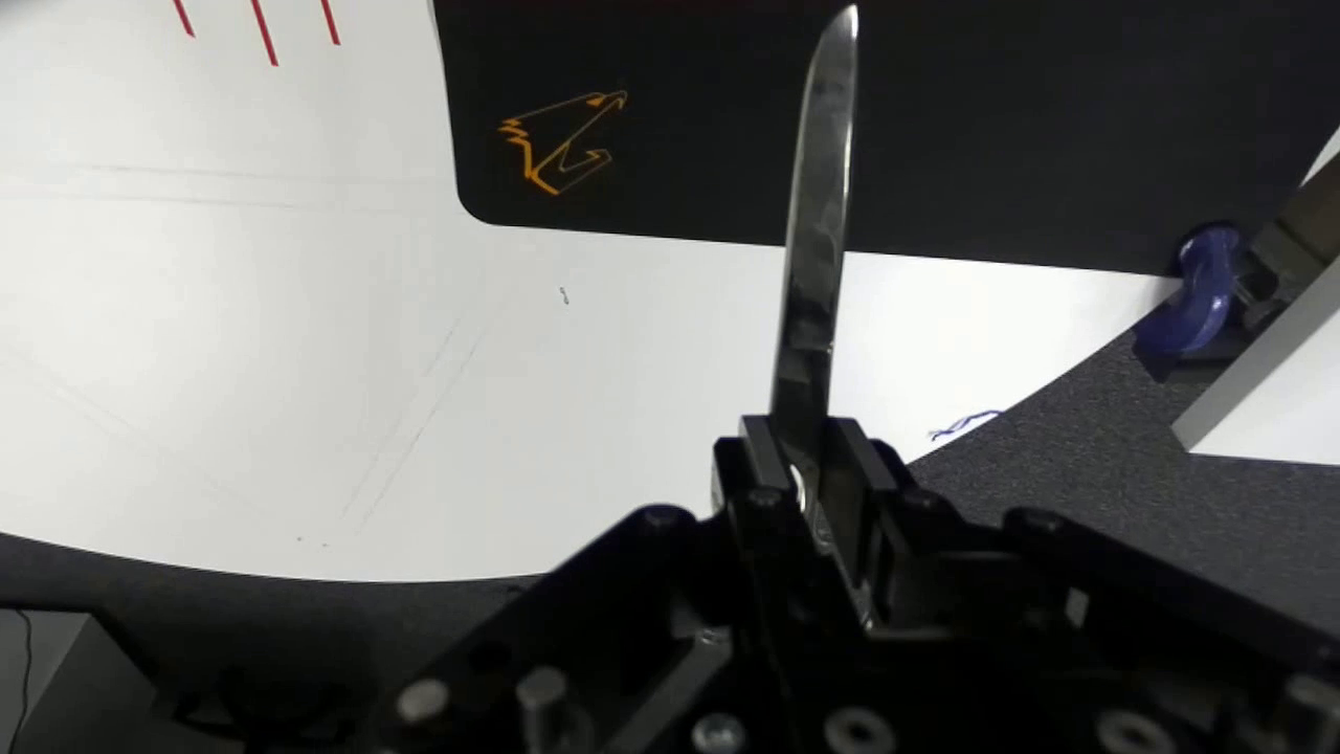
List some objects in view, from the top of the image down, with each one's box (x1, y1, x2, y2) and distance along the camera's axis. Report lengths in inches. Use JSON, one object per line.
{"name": "black desk mat", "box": [436, 0, 1340, 273], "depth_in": 13.8}
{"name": "blue clamp", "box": [1134, 225, 1241, 354], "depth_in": 15.8}

